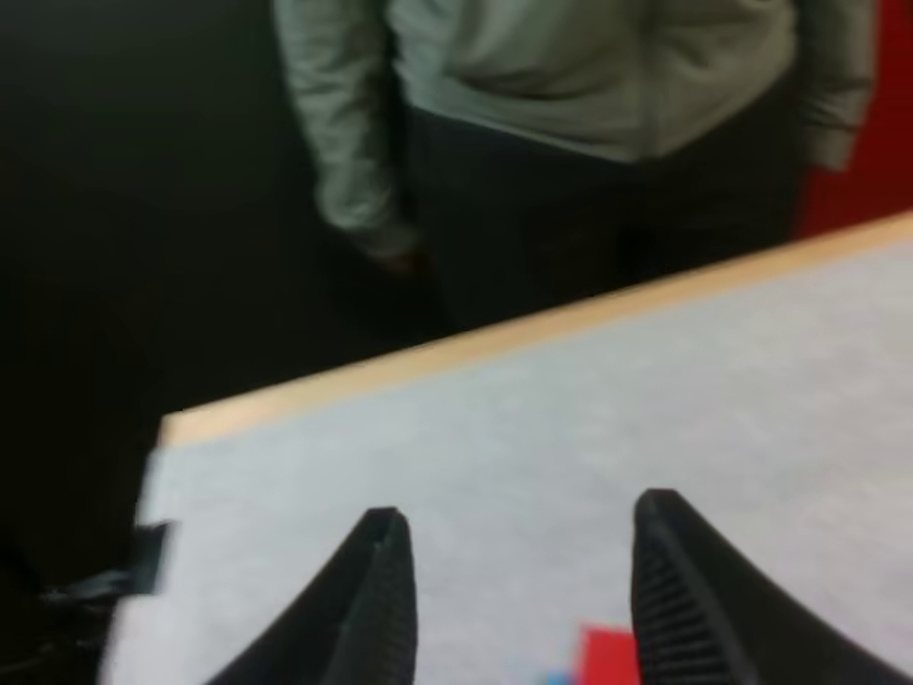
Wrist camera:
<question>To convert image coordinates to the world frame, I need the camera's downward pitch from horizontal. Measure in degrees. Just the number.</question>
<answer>33</answer>
